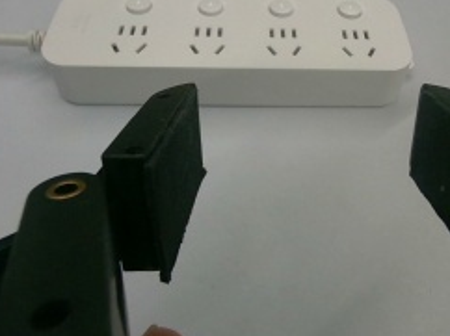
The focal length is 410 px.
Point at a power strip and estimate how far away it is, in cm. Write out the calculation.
Location: (272, 49)
Endpoints: (43, 45), (409, 50)
Size in the image = sqrt((409 - 43)^2 + (50 - 45)^2) = 366 px
True size: about 20.2 cm
Depth = focal length * true size / size in the image = 410 * 20.2 / 366 = 22.6 cm
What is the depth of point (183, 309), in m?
0.172
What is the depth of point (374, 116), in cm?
24.2
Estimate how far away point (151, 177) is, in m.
0.075
